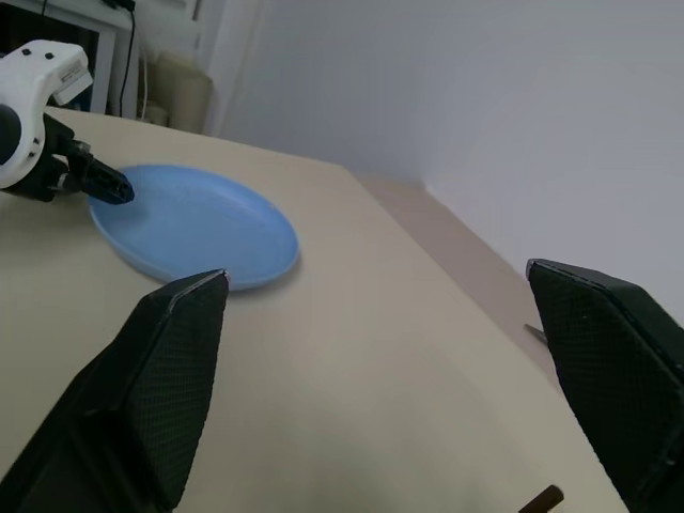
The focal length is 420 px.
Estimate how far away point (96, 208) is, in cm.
34.0
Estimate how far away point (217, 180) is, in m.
0.468
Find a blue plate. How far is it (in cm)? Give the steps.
Pixel: (193, 221)
Edges: (92, 214), (296, 239)
Apparent size = √((296 − 92)² + (239 − 214)²) = 206 px
Actual size ≈ 18.8 cm
Depth = focal length × actual size / apparent size = 420 × 18.8 / 206 = 38.3 cm
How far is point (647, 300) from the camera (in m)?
0.070
